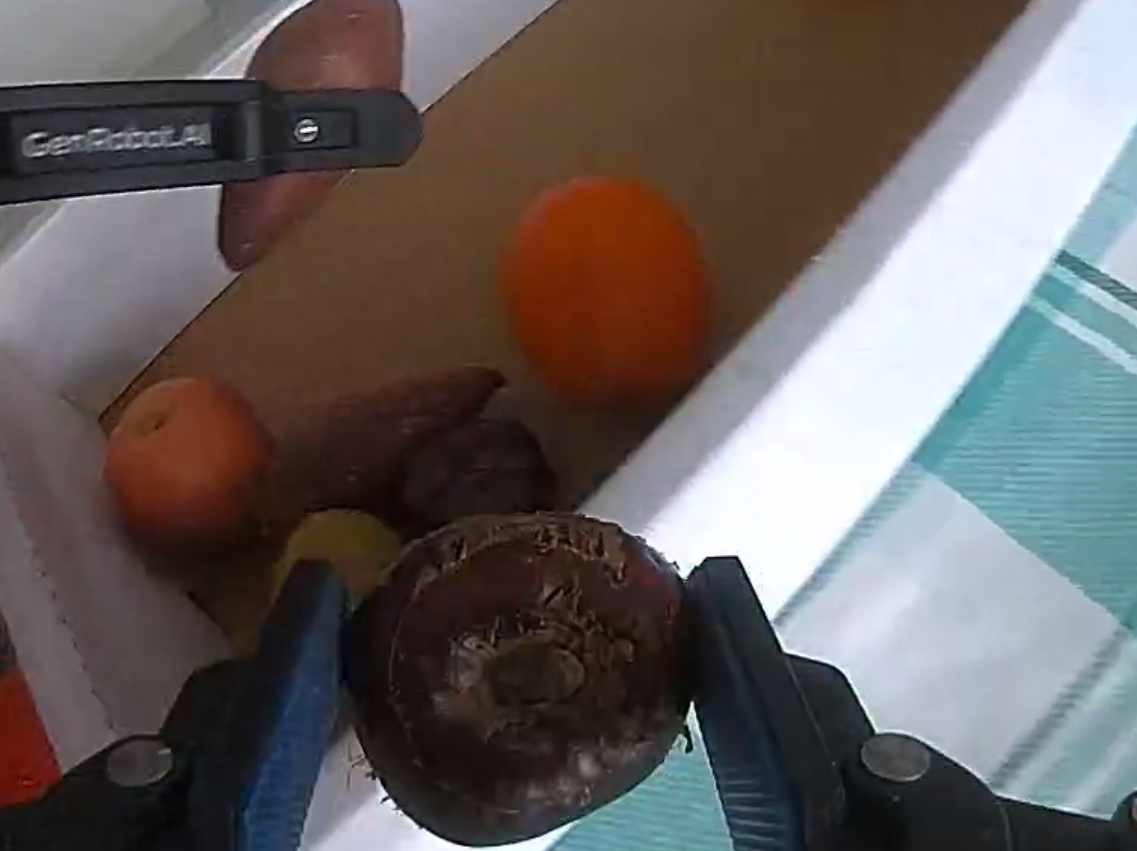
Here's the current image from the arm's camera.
Before I do anything, I need to know how wide the large orange near (601, 264) is. Measure in mm. Leave out the unit.
Answer: 66
Say which is more distant from the camera: the small reddish-brown fruit near (191, 448) or the dark wrinkled round fruit near (526, 652).
Answer: small reddish-brown fruit
